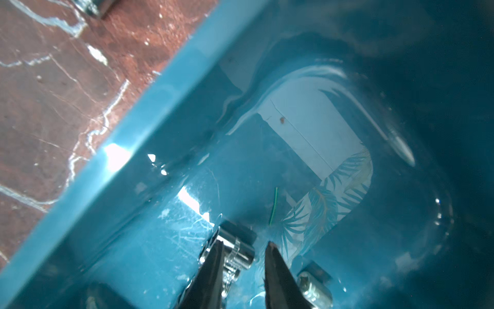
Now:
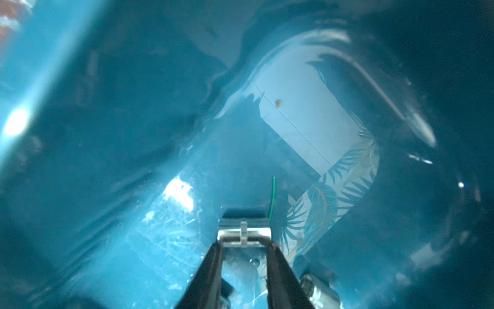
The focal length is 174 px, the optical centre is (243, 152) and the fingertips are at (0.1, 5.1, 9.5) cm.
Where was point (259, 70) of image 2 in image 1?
[267, 95]
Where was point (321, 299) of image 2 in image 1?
[315, 295]
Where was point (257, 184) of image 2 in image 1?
[261, 190]
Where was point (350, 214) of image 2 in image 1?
[347, 219]
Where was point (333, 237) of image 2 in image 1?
[329, 240]
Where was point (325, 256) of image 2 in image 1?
[320, 257]
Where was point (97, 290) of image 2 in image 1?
[114, 277]
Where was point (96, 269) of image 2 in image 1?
[115, 258]
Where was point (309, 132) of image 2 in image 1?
[314, 141]
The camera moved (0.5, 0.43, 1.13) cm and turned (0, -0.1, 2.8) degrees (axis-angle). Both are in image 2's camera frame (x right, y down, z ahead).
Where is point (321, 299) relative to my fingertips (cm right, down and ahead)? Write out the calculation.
Same point in image 1: (315, 295)
Lens distortion: small
Corrected for the turn = (315, 295) rotated by (0, 0.1, -2.8) degrees = (322, 291)
Disparity in y = 291 - 299 = -8 px, too small to triangulate
Estimated depth ≈ 9.8 cm
Right of the camera ≈ 4.5 cm
Down from the camera ≈ 7.8 cm
Offset = (right, down, depth) - fingertips = (4.5, 7.8, 9.8) - (0.1, 5.1, 9.5) = (4.4, 2.7, 0.3) cm
Would the fingertips close on that exact spot? no
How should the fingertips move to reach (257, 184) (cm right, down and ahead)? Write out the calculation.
Same point in image 1: (261, 190)
Lens distortion: small
Corrected for the turn = (261, 190) rotated by (0, 0.1, -2.8) degrees = (263, 189)
Disparity in x = 263 - 257 = 6 px, too small to triangulate
Estimated depth ≈ 9.0 cm
Right of the camera = (x - centre x) * depth / focal length = (257 - 243) * 9.0 / 174 = 0.7 cm
Down from the camera = (y - centre y) * depth / focal length = (184 - 152) * 9.0 / 174 = 1.7 cm
Offset = (right, down, depth) - fingertips = (0.7, 1.7, 9.0) - (0.1, 5.1, 9.5) = (0.6, -3.4, -0.5) cm
Would the fingertips close on that exact spot? no
